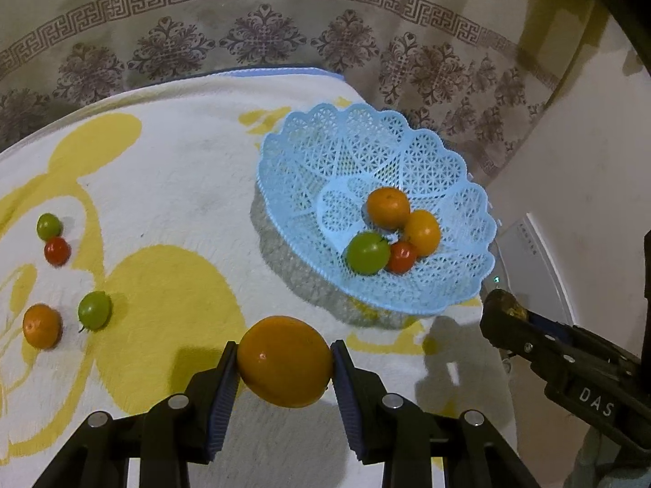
### Need the closer of the red fruit located at (402, 259) and the orange located at (284, 359) to the camera.
orange

### I'd like to know the width of the green fruit located at (367, 253). In centimeters, please.
3.4

### Before I pick it up, is the orange located at (284, 359) wider than 5.3 cm? Return a boolean.
False

